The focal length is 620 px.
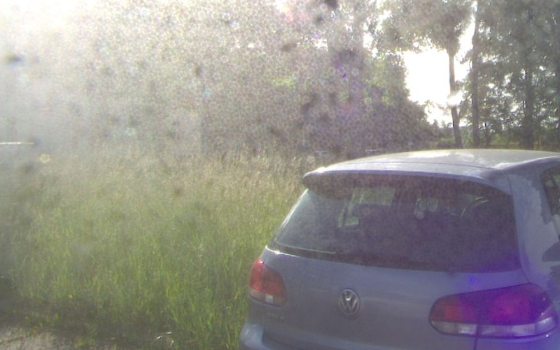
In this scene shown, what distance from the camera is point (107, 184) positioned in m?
7.15

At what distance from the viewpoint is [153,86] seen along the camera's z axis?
97.1 ft

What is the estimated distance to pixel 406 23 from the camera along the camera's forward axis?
20.3 meters

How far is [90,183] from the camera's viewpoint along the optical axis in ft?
21.7

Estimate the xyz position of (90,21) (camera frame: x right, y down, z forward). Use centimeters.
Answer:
(-528, -425, 1918)

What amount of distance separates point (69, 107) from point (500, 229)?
5525 cm

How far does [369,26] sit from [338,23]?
2.42 metres

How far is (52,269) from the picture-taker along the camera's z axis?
6308 mm

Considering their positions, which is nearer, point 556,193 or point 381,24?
point 556,193

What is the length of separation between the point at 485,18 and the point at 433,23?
13674mm

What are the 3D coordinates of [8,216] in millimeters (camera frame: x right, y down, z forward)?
(-2956, 442, 7720)

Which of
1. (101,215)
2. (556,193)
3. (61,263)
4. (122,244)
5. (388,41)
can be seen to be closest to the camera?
(556,193)

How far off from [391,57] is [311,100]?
3.29 m

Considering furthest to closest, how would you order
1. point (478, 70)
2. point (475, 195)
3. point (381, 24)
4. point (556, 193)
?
point (478, 70) → point (381, 24) → point (556, 193) → point (475, 195)

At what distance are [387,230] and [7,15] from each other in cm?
2117

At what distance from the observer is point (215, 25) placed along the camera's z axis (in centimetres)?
2257

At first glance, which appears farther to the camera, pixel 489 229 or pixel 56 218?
pixel 56 218

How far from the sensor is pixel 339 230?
10.4 feet

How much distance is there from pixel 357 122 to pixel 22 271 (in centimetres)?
1639

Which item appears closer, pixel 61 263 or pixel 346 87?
pixel 61 263

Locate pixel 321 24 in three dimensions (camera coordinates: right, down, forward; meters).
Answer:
(1.42, -4.75, 20.41)

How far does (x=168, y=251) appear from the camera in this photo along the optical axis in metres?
6.07

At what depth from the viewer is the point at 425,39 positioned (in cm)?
2030
